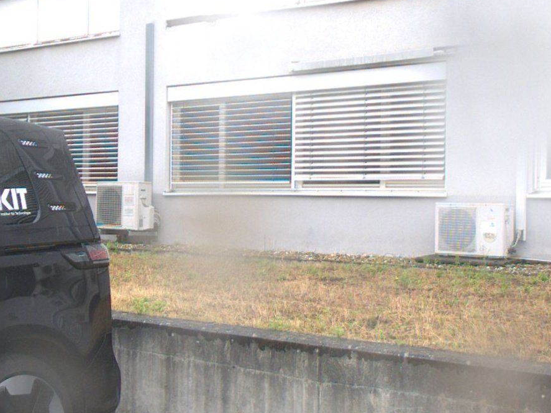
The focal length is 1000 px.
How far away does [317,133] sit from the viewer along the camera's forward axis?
12793mm

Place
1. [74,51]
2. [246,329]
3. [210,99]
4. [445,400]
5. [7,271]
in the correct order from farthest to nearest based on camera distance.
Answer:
[74,51] > [210,99] > [246,329] > [445,400] > [7,271]

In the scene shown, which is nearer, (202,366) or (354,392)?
(354,392)

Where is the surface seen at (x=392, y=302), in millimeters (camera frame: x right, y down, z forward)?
(858, 677, 7522)

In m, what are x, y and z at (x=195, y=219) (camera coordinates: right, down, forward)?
(-1.09, 0.17, 13.53)

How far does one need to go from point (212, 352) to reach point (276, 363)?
0.45 metres

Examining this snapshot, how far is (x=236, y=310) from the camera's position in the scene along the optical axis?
699 centimetres

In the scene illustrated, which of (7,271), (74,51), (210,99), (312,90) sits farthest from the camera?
(74,51)

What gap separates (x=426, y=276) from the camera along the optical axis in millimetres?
9588

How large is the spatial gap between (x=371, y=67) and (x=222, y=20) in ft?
7.86

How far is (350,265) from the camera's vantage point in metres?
10.5

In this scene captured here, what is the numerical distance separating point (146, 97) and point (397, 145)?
142 inches

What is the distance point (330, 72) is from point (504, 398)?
303 inches

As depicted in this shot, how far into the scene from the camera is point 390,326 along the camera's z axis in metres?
6.28

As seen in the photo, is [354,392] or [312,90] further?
[312,90]

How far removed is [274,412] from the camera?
230 inches

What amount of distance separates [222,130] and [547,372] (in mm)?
8874

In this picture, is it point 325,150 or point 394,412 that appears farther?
point 325,150

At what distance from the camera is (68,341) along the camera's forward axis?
15.9 ft

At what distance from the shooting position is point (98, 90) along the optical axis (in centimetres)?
1468

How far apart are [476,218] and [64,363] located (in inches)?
257

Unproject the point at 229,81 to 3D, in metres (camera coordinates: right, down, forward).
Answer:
(-0.61, -1.57, 13.20)

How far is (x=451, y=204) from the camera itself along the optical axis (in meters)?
10.8
